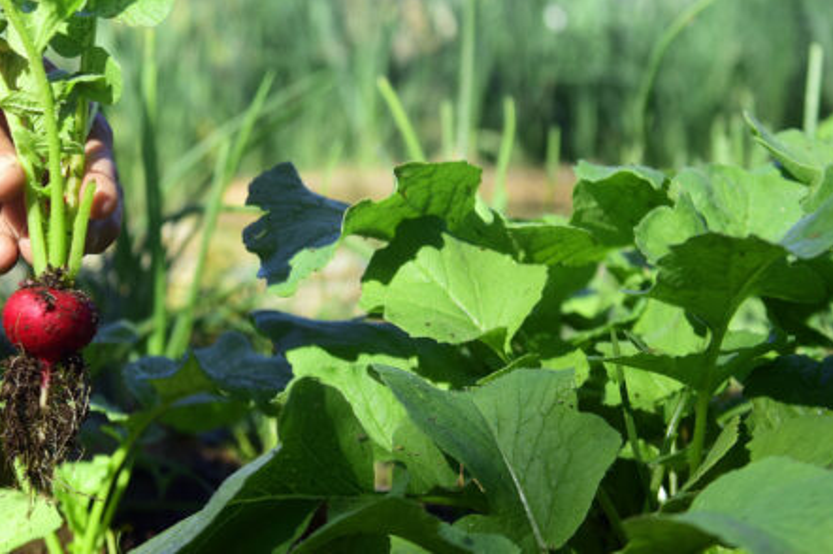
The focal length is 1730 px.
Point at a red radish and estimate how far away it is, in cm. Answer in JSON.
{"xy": [44, 375], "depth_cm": 27.9}
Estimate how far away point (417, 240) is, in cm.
29.5
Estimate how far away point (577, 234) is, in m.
0.289
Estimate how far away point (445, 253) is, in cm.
29.0
